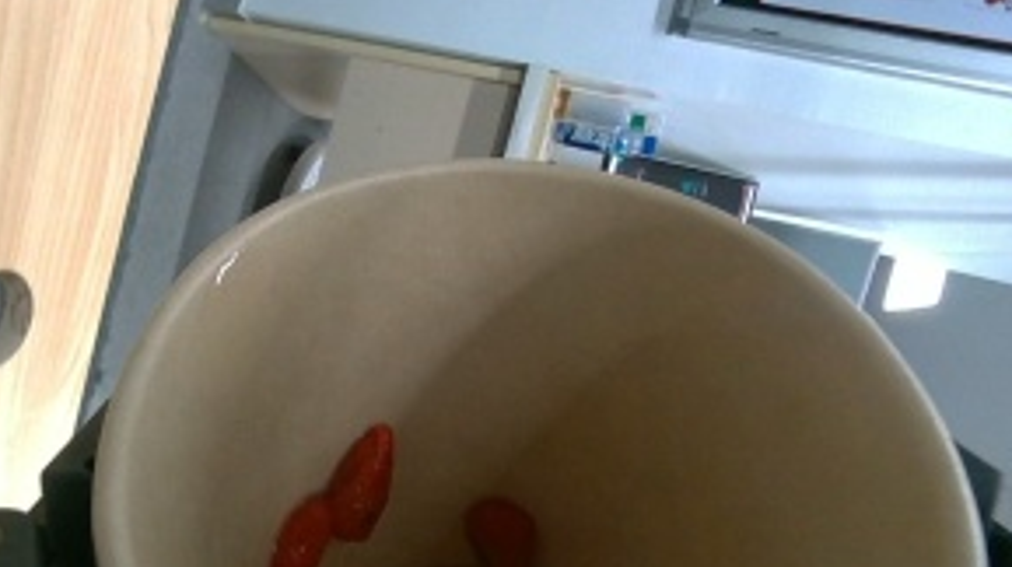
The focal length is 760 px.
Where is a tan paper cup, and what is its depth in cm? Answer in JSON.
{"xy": [621, 372], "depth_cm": 10.7}
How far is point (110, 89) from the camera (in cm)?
40.5
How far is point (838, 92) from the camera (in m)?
1.30
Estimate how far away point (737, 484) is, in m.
0.09
